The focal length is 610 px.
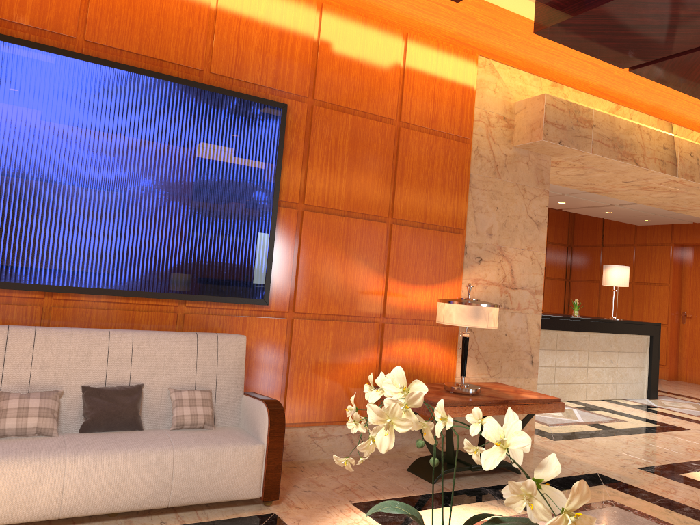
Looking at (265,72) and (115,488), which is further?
(265,72)

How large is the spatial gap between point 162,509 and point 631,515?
292cm

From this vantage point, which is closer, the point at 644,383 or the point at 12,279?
the point at 12,279

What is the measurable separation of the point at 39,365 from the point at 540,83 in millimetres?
4875

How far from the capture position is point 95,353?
348 cm

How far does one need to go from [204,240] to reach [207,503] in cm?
162

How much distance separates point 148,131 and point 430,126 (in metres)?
2.33

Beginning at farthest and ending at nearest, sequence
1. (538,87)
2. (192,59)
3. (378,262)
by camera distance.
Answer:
(538,87)
(378,262)
(192,59)

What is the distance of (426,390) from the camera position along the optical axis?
1.60 meters

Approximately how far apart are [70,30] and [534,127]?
3.80m

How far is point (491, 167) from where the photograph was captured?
550 cm

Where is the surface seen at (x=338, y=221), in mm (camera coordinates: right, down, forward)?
(-91, -131, 4630)

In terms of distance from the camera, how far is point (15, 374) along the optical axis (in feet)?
10.7

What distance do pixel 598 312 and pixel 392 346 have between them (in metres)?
9.89

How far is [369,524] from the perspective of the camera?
3.39 m

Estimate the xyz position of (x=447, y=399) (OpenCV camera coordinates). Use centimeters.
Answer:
(66, 110, 412)

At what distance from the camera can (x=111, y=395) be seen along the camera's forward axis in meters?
3.41

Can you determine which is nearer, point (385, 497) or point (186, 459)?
point (186, 459)

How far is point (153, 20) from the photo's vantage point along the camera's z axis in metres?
3.97

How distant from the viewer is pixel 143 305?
3912 mm

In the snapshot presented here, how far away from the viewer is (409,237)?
4.97 m

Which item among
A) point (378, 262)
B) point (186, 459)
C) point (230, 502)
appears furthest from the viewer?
point (378, 262)

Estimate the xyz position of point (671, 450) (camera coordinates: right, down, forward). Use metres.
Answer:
(3.10, 2.05, 5.84)
